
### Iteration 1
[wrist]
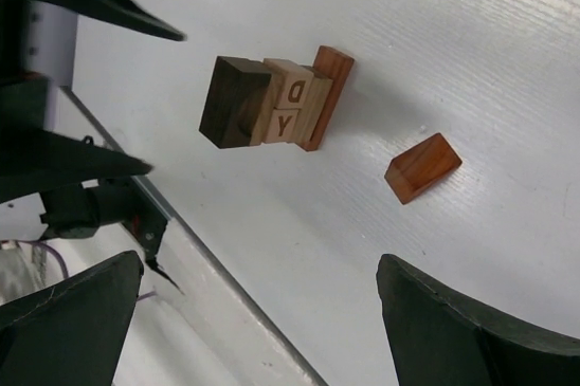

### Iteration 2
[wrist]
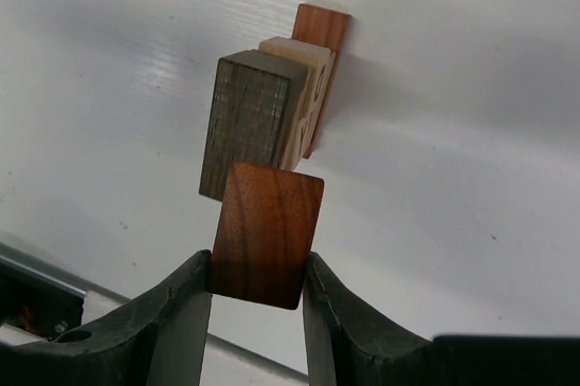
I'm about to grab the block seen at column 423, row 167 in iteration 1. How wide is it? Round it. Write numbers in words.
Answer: three centimetres
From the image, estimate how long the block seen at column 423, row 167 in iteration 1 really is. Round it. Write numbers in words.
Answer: five centimetres
